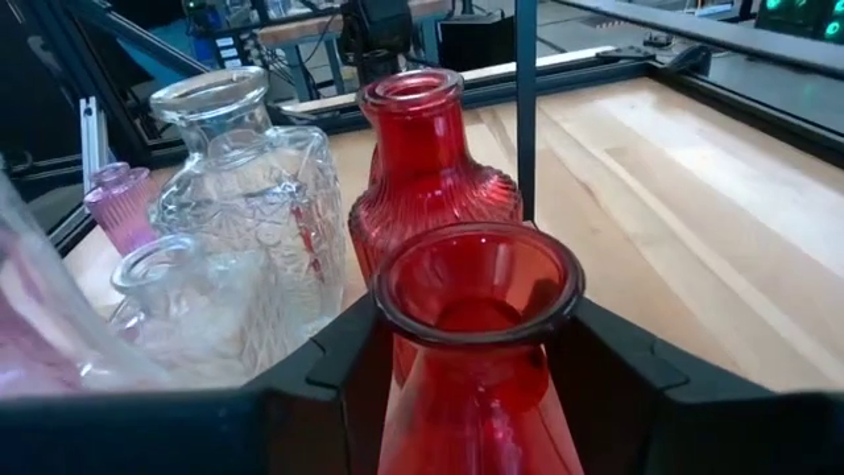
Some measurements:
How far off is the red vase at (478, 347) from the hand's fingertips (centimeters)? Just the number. 3.2
